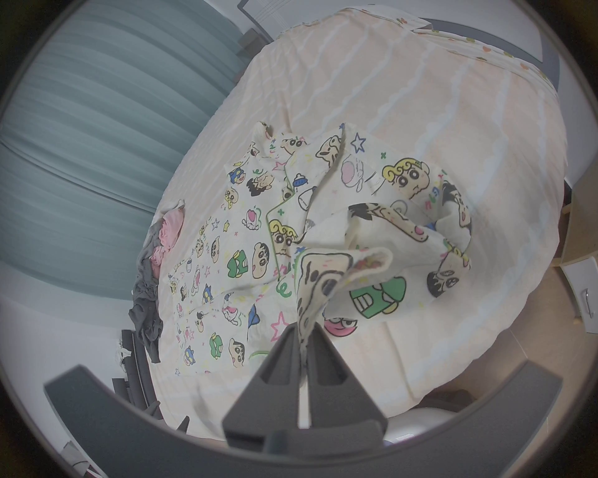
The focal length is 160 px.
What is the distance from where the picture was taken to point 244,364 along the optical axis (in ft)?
0.617

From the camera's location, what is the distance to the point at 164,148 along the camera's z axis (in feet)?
3.175

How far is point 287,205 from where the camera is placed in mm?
195

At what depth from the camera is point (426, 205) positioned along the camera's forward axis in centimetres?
12.6

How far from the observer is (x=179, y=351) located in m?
0.314

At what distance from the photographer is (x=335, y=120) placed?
0.716 feet

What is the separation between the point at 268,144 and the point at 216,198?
0.199 meters

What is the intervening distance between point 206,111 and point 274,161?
139.6cm

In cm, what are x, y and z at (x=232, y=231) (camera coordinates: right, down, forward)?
(-12.2, -1.5, 28.3)

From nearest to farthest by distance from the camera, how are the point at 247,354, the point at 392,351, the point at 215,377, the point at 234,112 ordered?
the point at 392,351
the point at 247,354
the point at 215,377
the point at 234,112

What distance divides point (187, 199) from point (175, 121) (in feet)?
3.301

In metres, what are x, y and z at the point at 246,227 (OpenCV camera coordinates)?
(-0.088, -0.020, 0.267)

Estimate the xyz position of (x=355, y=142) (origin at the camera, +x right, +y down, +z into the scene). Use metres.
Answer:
(0.069, -0.118, 0.171)

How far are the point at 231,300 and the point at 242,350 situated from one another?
0.079 metres

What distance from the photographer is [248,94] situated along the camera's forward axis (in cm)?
45.1

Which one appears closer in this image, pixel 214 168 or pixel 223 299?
pixel 223 299

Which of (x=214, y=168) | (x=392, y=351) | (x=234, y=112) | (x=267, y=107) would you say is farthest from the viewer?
(x=234, y=112)

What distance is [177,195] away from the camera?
669mm

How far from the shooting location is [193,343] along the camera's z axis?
0.264m

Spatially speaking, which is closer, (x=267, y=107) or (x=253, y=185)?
(x=253, y=185)

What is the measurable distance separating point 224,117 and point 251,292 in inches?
32.28

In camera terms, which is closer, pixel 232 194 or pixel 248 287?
pixel 248 287
